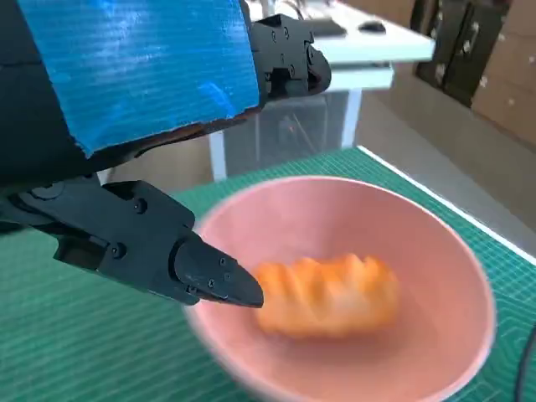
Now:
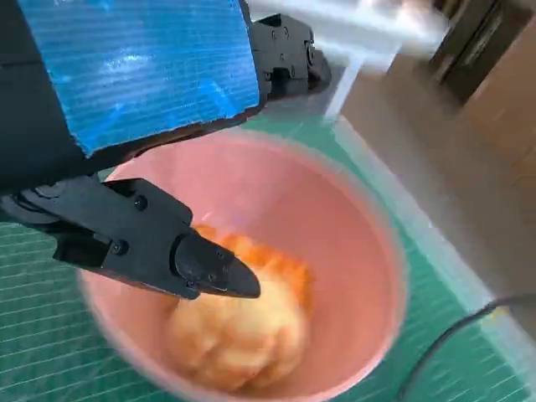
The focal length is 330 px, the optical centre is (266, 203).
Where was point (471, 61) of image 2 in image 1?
[466, 61]
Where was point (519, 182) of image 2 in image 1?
out of view
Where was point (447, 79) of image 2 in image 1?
[448, 84]
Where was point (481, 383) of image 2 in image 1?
out of view
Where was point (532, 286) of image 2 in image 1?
out of view
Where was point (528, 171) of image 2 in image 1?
out of view
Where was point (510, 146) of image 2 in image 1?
out of view
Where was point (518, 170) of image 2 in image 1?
out of view
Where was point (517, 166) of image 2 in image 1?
out of view
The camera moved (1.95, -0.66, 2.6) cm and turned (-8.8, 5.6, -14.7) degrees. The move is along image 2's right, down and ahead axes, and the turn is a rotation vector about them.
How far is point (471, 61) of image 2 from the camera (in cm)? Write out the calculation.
In image 1: (466, 61)
Lens distortion: small
Corrected for the turn = (466, 61) rotated by (8.8, -5.6, 14.7) degrees = (471, 61)
Shift in x = 471 - 471 = 0 px, too small to triangulate
Depth ≈ 245.1 cm
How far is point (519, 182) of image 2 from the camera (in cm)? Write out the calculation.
In image 1: out of view, so can't triangulate
Depth ≈ 205.7 cm
